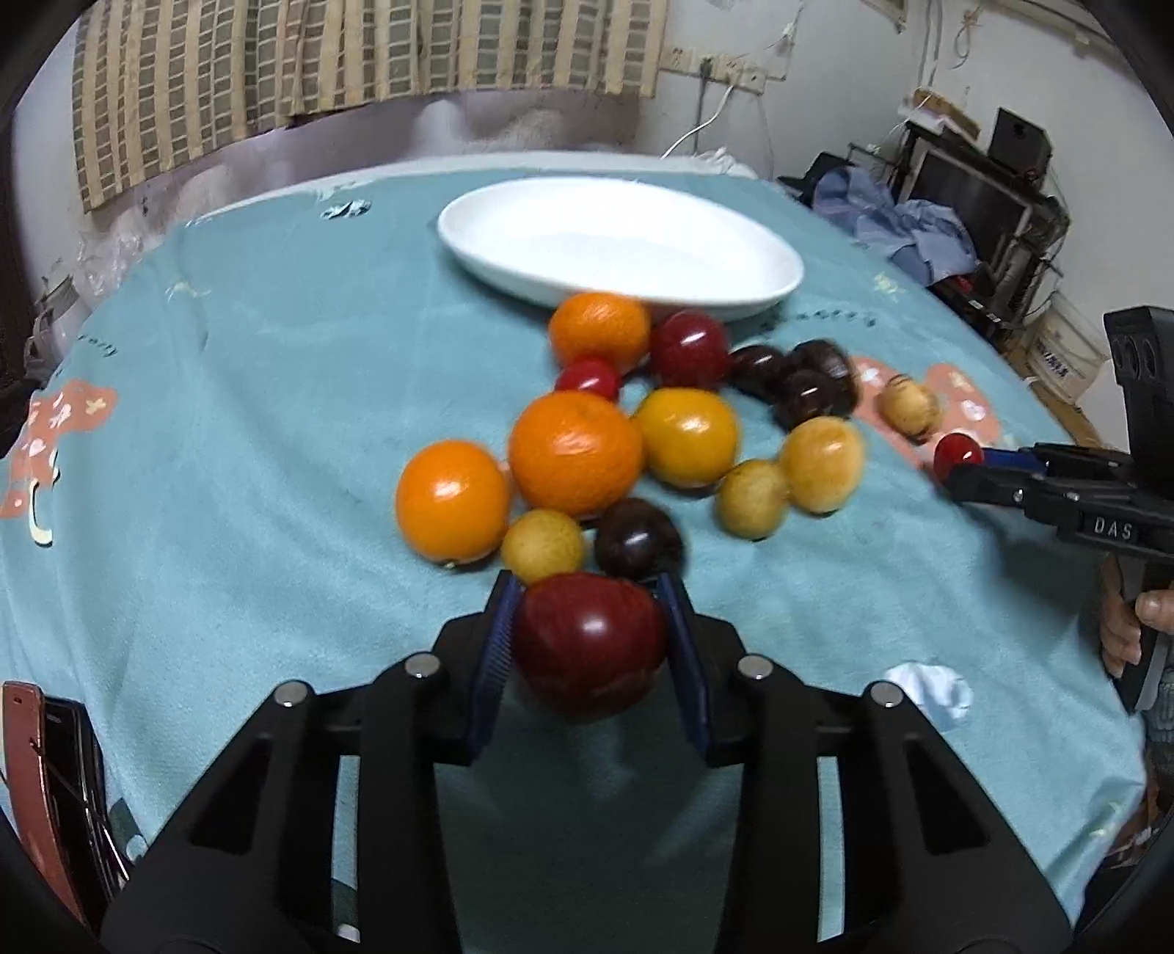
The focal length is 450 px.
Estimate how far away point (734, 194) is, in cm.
46.3
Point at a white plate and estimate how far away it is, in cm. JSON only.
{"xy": [544, 240], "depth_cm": 30.6}
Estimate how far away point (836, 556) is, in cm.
15.3
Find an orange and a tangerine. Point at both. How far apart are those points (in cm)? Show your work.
Orange: at (577, 455), depth: about 13.9 cm
Tangerine: at (605, 326), depth: about 18.4 cm
Offset across the image: about 5.7 cm
Depth offset = 18.4 - 13.9 = 4.5 cm
Distance = sqrt(offset across the image^2 + depth offset^2) = sqrt(5.7^2 + 4.5^2) = 7.3 cm
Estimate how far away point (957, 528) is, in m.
0.167
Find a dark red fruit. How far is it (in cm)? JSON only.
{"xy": [588, 637], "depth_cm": 8.9}
